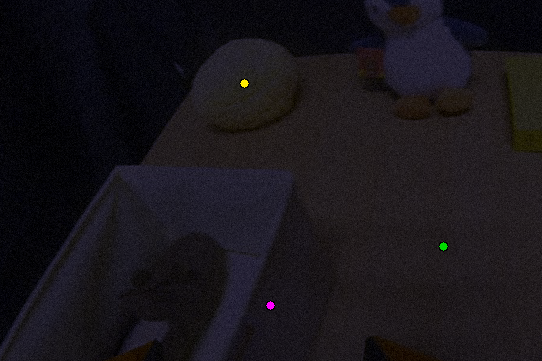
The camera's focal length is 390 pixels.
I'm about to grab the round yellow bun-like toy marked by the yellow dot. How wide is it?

15.2 centimetres

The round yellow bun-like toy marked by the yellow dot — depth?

51.7 centimetres

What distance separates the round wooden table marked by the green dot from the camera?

36.9 centimetres

